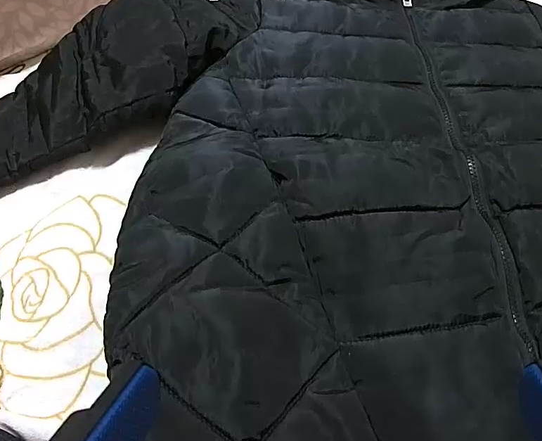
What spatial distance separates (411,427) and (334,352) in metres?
0.06

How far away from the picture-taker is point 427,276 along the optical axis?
0.830ft

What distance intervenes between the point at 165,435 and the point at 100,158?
10.36 inches

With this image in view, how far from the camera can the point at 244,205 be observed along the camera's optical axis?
0.929ft

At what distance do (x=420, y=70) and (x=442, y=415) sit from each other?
0.31 meters

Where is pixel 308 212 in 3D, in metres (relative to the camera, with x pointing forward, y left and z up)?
(0.285, -0.024, 0.005)

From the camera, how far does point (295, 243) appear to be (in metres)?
0.27

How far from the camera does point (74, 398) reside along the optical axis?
0.806 ft

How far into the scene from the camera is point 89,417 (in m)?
0.09

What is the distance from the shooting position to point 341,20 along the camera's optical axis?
42.2 cm

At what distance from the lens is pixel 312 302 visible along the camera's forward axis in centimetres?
25.6

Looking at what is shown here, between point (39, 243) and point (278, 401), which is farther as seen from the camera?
point (39, 243)

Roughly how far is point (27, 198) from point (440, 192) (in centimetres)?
34.9

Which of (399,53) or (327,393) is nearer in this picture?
(327,393)

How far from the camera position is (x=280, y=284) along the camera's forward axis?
10.14 inches

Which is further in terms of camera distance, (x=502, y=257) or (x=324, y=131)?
(x=324, y=131)

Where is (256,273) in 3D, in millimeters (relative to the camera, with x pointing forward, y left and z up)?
(257, 9, -32)
